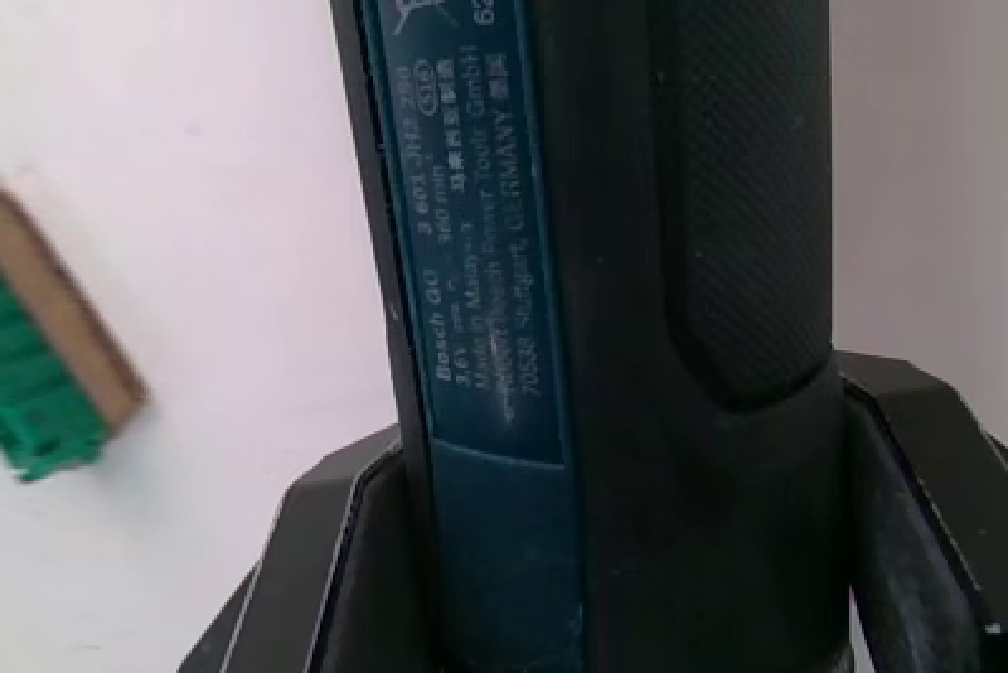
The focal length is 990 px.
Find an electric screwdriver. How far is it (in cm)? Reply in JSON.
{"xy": [580, 6], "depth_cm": 6.1}
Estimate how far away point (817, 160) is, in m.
0.071
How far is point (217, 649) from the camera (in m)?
0.067
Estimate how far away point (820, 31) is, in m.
0.069
